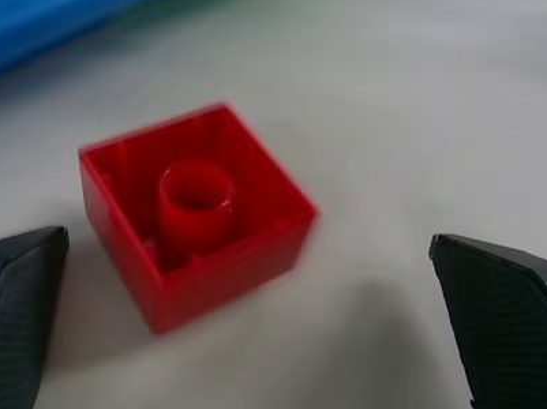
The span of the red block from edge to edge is 35 mm.
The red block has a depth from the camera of 89 mm.
